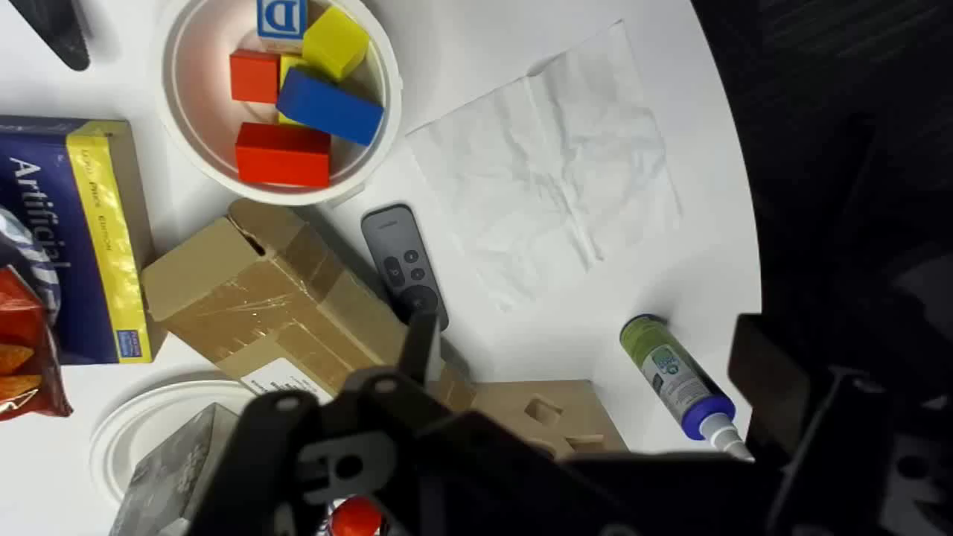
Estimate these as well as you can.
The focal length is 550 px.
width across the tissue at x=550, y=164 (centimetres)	21.2
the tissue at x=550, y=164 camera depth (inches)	19.2
